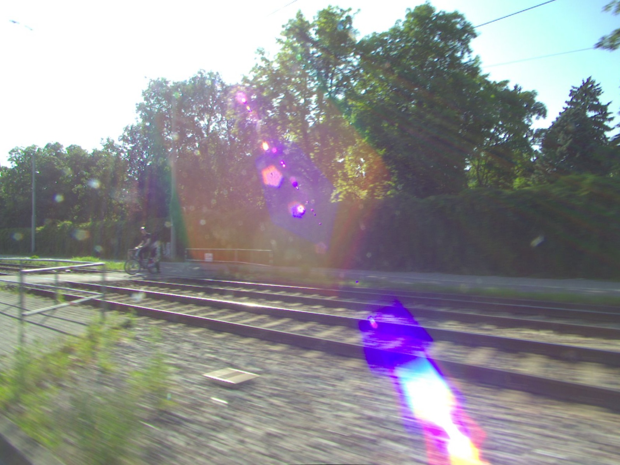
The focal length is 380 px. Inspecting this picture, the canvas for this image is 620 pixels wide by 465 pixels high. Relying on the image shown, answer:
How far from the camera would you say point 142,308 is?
829 cm

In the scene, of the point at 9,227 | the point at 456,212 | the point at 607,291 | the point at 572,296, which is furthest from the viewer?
the point at 9,227

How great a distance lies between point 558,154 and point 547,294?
32111 mm

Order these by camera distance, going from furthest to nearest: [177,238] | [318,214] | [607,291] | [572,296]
[177,238] → [318,214] → [607,291] → [572,296]

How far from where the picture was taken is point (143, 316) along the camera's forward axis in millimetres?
8082

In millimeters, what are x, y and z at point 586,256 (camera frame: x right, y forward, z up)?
(9032, 11985, -750)

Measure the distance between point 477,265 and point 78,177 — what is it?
5144 centimetres

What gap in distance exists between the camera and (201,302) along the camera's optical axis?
9.47 metres

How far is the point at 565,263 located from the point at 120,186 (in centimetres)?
4502

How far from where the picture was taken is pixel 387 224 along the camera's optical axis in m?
16.3

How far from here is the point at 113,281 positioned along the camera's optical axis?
14172mm

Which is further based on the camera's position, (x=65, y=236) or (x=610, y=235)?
(x=65, y=236)

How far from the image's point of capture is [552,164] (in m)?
34.9

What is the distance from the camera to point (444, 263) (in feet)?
48.8

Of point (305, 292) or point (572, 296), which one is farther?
point (305, 292)

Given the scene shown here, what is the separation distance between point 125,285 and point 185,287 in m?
2.73

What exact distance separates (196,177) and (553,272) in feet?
81.4

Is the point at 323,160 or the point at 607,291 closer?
the point at 607,291

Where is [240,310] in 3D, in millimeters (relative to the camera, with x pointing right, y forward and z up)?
(-1550, 8573, -1691)

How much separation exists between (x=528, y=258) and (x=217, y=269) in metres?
13.7

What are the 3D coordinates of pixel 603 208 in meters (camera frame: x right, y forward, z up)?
(9.15, 11.43, 0.73)

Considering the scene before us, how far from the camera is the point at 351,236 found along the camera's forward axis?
17.4m

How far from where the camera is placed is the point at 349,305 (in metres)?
8.60
